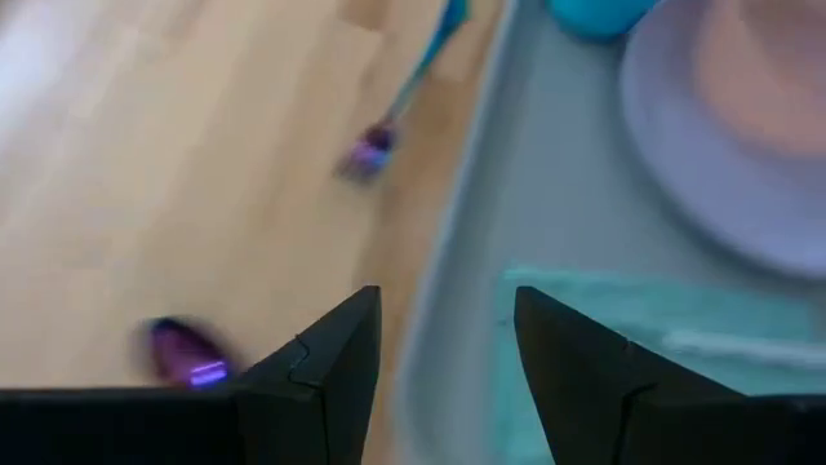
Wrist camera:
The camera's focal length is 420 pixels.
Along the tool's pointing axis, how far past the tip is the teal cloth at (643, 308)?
15.6 centimeters
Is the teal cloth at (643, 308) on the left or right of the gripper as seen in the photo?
right
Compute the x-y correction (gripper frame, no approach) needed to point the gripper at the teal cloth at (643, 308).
right 14.5 centimeters, down 8.8 centimeters
